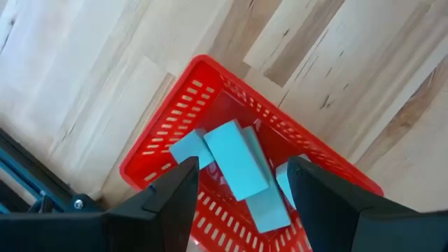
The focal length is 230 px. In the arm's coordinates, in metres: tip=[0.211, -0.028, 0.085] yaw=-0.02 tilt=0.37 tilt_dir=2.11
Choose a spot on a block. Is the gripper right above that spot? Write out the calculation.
Block: at (232, 153)
Where the gripper would land: (258, 147)
Offset right in the image ≈ -0.019 m
Offset up in the image ≈ -0.003 m
Image right, in the arm's axes = (cos(yaw), sin(yaw)) = (cos(-0.02), sin(-0.02)) = (1.000, -0.020)
Image up, in the arm's axes = (-sin(yaw), cos(yaw)) = (0.020, 1.000)
Move = offset right · image right + offset up · image up = -0.019 · (1.000, -0.020) + (-0.003) · (0.020, 1.000) = (-0.019, -0.003) m
New position = tip + move = (0.211, -0.028) + (-0.019, -0.003) = (0.192, -0.031) m
Length of the move = √((-0.019)² + (-0.003)²) = 0.019 m
Lined up (within 0.02 m)? 0.019 < 0.02, so yes
